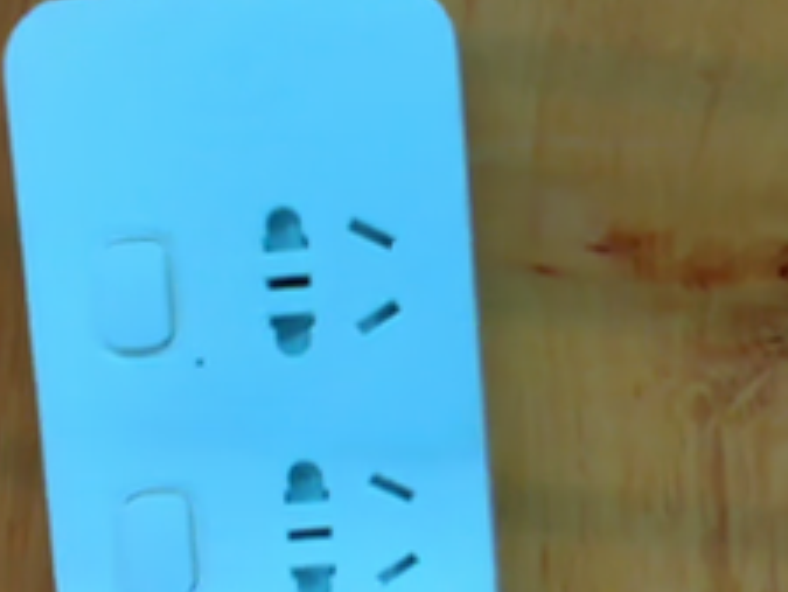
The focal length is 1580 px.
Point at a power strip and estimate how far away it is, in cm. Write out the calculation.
Location: (239, 141)
Opposite edges: (39, 386), (479, 354)
Size in pixels = √((479 - 39)² + (386 - 354)²) = 441 px
Actual size ≈ 7.3 cm
Depth = focal length · actual size / size in pixels = 1580 · 7.3 / 441 = 26.2 cm
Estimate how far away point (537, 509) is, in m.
0.29
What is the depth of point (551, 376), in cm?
29.0
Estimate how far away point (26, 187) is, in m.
0.26
